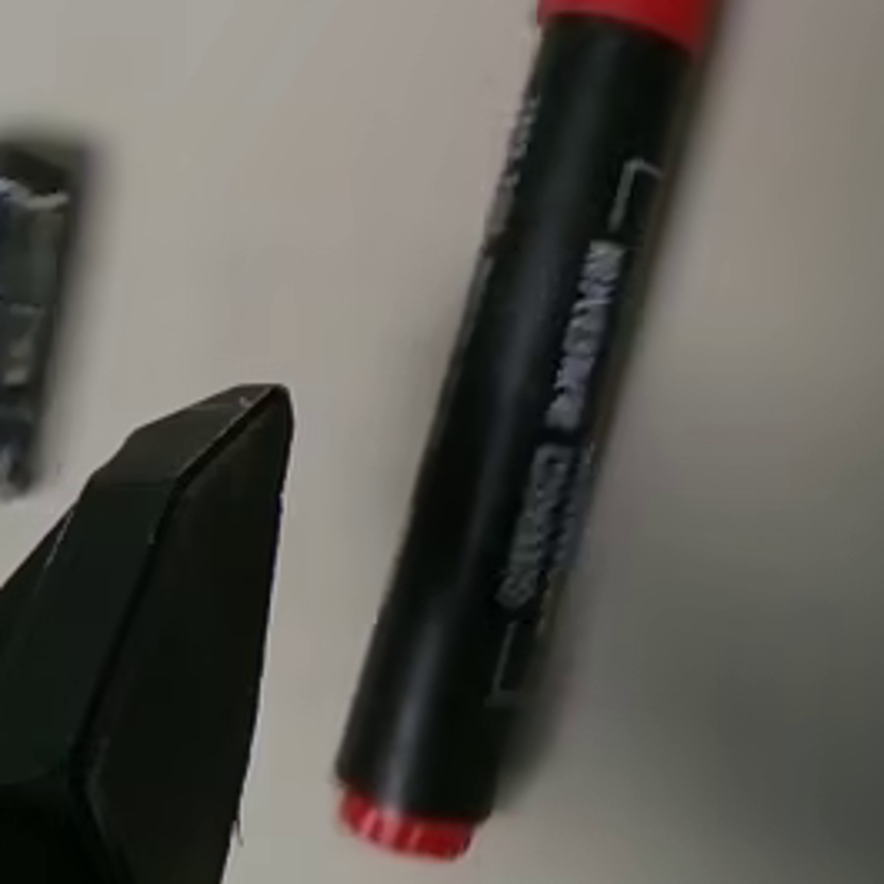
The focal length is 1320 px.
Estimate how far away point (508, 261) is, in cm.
14.4
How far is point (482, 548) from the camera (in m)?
0.142
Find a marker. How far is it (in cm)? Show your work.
Position in the image: (542, 325)
Endpoints: (470, 284), (637, 329)
Size in pixels = sqrt((637 - 470)**2 + (329 - 284)**2) = 173 px
Actual size ~ 2.0 cm
Distance from the camera = focal length * actual size / size in pixels = 1320 * 2.0 / 173 = 15.3 cm
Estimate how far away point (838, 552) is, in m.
0.146
